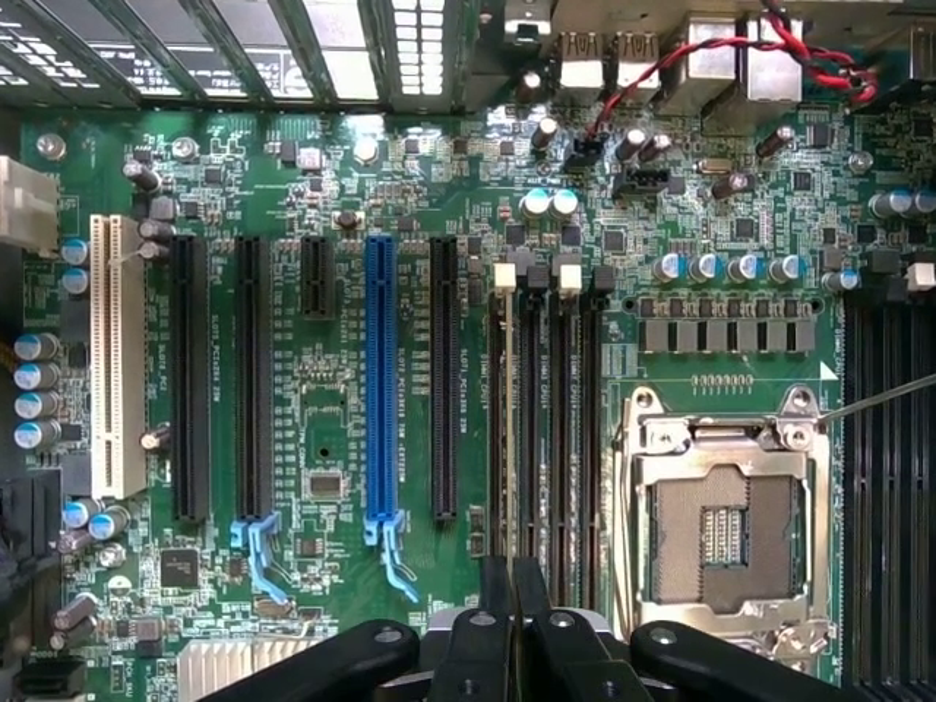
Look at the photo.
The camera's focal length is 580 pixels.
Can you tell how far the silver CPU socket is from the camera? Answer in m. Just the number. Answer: 0.196
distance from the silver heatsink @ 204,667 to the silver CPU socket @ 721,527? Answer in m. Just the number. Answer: 0.178
